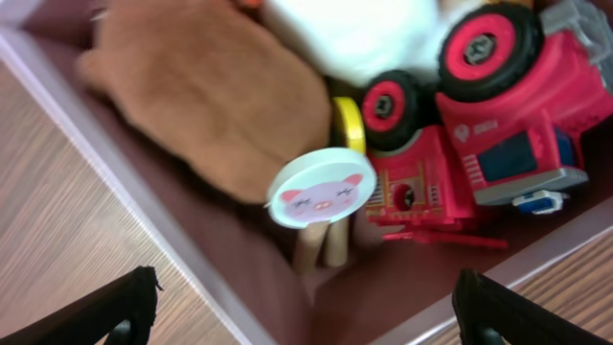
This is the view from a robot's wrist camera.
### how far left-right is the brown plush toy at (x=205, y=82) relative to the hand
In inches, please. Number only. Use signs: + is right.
-1.3

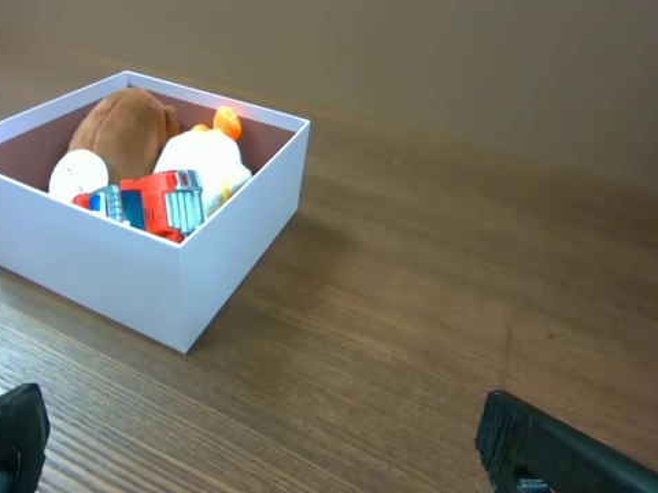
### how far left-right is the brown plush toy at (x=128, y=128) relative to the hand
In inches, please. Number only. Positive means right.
-4.5

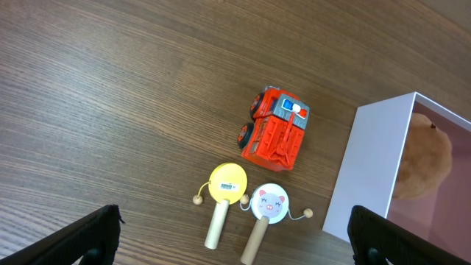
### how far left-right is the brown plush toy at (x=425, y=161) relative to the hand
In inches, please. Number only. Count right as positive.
8.6

